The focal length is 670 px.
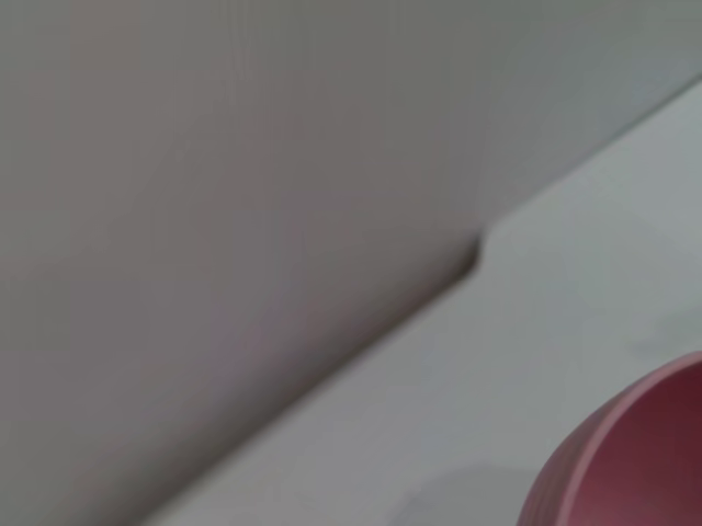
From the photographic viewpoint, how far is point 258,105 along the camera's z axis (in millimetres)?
286

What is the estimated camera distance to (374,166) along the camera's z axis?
1.197ft

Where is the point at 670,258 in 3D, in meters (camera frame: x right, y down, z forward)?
(0.232, -0.006, 0.478)

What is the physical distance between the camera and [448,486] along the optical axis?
0.356 m

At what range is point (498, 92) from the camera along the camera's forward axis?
1.364 ft

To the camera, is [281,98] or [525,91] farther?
[525,91]

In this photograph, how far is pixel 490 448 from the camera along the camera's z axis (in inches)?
14.61

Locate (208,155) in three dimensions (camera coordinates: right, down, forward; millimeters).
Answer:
(-57, -47, 281)

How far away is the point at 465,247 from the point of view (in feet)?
1.598

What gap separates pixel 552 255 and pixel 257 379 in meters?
0.237

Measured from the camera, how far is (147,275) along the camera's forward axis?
0.956 ft

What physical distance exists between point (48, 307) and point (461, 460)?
0.226 meters

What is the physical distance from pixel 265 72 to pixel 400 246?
0.573 ft

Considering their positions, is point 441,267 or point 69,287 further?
point 441,267

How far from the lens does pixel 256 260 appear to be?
33.5 centimetres

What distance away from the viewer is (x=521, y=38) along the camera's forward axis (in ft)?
1.322

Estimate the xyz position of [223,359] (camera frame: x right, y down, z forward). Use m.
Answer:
(-0.064, 0.050, 0.355)

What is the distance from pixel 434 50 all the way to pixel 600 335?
20.9 centimetres

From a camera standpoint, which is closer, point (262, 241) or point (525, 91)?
point (262, 241)

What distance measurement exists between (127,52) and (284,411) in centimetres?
24.9

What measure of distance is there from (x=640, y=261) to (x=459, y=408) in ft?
0.611
